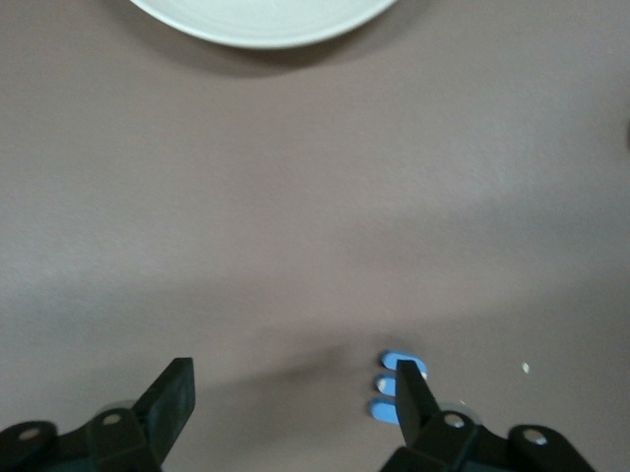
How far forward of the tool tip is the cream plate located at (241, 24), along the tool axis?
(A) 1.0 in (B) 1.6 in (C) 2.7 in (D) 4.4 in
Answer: B
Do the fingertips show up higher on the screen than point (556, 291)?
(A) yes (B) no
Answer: B
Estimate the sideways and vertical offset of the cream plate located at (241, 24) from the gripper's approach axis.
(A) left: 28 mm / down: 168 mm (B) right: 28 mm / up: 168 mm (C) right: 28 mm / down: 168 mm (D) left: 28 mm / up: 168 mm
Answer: D
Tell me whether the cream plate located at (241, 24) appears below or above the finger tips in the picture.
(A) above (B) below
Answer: A
